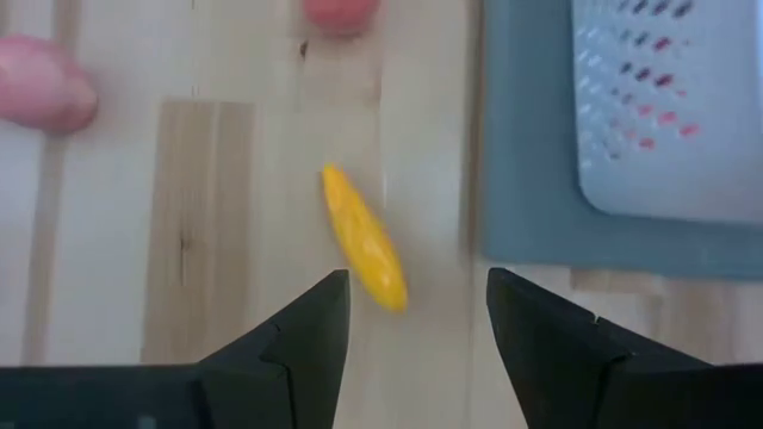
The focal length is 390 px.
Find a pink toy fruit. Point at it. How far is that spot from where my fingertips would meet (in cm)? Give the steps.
Where the fingertips would meet: pixel (420, 282), depth ~ 10.9 cm
Pink toy fruit: pixel (49, 97), depth ~ 13.3 cm
Ahead = object depth - fingertip depth = 13.3 - 10.9 = 2.4 cm
Right of the fingertips ~ -12.7 cm
Down from the fingertips ~ -6.0 cm
Distance = sqrt(ahead**2 + right**2 + down**2) = sqrt(2.4**2 + (-12.7)**2 + (-6.0)**2) = 14.2 cm
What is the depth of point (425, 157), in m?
0.164
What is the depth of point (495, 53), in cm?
16.0
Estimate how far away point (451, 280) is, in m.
0.163
